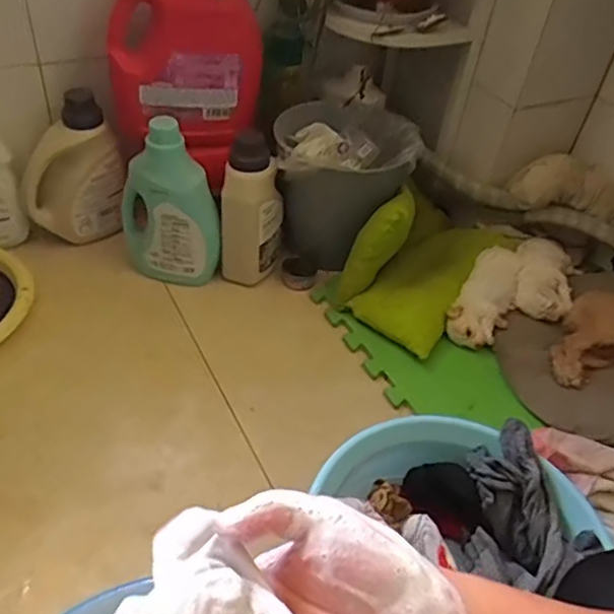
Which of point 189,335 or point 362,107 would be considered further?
point 362,107

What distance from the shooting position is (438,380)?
988 mm

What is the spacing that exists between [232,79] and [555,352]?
718 mm

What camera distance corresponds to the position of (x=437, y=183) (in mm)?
1239

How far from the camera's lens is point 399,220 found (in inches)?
39.04

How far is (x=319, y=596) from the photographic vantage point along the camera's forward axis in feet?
0.876

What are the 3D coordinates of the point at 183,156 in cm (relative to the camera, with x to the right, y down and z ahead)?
(-20.0, -24.2, 96.5)

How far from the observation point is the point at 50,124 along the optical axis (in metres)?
1.091

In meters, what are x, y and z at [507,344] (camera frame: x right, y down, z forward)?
(0.367, 0.069, 1.091)

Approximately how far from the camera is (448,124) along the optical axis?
50.35 inches

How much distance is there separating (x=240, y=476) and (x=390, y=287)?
433 mm

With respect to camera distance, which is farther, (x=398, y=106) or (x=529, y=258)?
(x=398, y=106)

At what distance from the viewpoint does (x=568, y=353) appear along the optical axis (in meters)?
1.015

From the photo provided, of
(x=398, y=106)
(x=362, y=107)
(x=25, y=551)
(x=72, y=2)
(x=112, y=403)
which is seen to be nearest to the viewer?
(x=25, y=551)

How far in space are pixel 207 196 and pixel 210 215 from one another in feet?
0.111

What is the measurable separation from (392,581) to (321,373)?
2.368 feet

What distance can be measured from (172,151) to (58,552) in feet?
1.961

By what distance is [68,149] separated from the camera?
104.1 centimetres

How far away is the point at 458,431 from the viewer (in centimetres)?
77.5

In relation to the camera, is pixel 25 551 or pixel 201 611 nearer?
pixel 201 611

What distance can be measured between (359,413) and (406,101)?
0.756 metres

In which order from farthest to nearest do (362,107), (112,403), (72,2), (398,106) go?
1. (398,106)
2. (362,107)
3. (72,2)
4. (112,403)

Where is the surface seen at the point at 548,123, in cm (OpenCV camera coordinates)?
(44.8, -34.1, 111.1)
